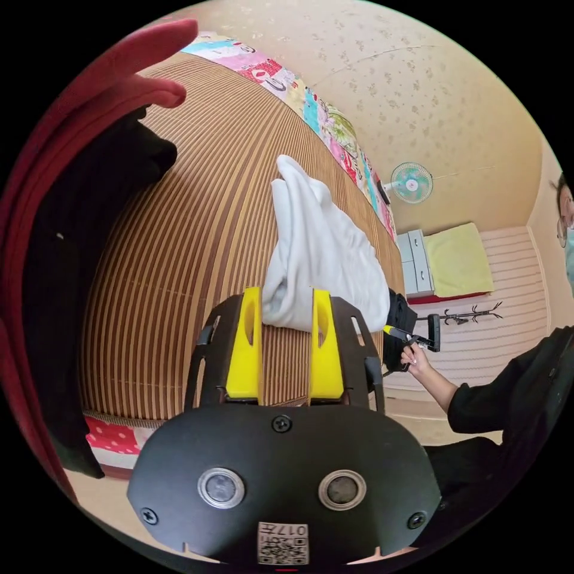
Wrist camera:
Which one is closer to the lens, the surface at (x=418, y=220) or the surface at (x=246, y=262), in this image?
surface at (x=246, y=262)

Where along the depth axis is the surface at (x=375, y=420), counting from the camera? Use inches. Number only.
1.8

What depth would a depth sensor at the camera report for the surface at (x=411, y=290)? Use inches. Number only.
74.3

Measure the surface at (x=418, y=220) to the surface at (x=222, y=197), straight line. Use inches. Number only.
101.7

Order the surface at (x=201, y=287) and the surface at (x=222, y=197) by distance to the camera: which is closest?
surface at (x=201, y=287)

Could you estimate how far the surface at (x=355, y=180) is from the camera? Use inches. Number only.
29.4

